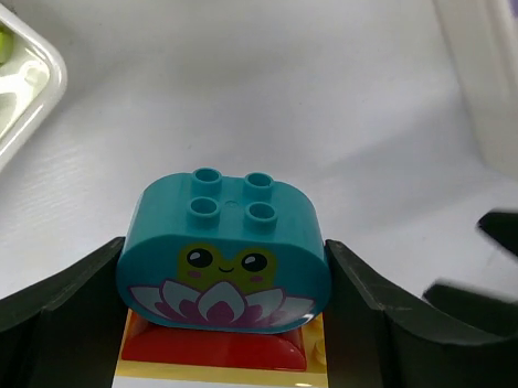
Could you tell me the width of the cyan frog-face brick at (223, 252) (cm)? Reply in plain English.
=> The cyan frog-face brick at (223, 252) is roughly 6 centimeters across.
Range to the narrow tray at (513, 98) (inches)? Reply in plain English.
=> Looking through the camera, the narrow tray at (513, 98) is about 11 inches away.
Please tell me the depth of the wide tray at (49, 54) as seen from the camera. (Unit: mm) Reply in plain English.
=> The wide tray at (49, 54) appears at a camera distance of 169 millimeters.
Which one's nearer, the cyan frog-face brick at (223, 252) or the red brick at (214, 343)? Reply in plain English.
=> Comparing the cyan frog-face brick at (223, 252) with the red brick at (214, 343), the nearer to the camera is the cyan frog-face brick.
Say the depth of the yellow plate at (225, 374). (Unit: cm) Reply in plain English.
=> From the viewpoint of this photo, the yellow plate at (225, 374) is 15 centimeters away.
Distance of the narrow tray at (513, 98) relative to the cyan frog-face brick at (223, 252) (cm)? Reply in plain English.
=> The vector from the cyan frog-face brick at (223, 252) to the narrow tray at (513, 98) has a length of 27 centimeters.
